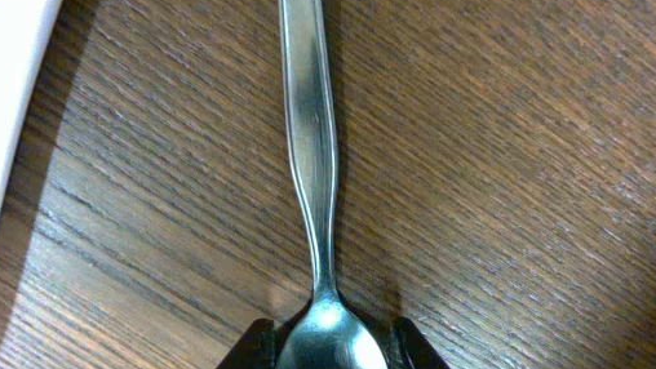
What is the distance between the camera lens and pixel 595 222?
96 mm

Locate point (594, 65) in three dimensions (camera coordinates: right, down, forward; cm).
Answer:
(5.9, -2.7, 9.1)

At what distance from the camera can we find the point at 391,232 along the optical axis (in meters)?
0.096

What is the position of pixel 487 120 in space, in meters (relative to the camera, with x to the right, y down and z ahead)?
(0.036, -0.014, 0.093)

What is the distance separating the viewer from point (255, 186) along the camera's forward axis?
96 mm

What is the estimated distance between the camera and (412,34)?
0.299ft

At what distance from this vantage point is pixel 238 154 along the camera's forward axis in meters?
0.095

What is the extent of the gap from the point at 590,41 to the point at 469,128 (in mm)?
32

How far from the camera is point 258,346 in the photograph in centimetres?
7.7

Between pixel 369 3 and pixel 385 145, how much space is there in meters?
0.031

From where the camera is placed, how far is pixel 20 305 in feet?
0.328

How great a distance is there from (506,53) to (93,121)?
0.093m

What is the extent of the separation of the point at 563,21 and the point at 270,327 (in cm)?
9.2

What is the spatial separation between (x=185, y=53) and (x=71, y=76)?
26 millimetres

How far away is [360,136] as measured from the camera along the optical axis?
9.3cm

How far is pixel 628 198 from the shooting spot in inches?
3.72

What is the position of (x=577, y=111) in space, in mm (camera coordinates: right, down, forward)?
(56, -16, 93)

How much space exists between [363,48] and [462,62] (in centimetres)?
2.2
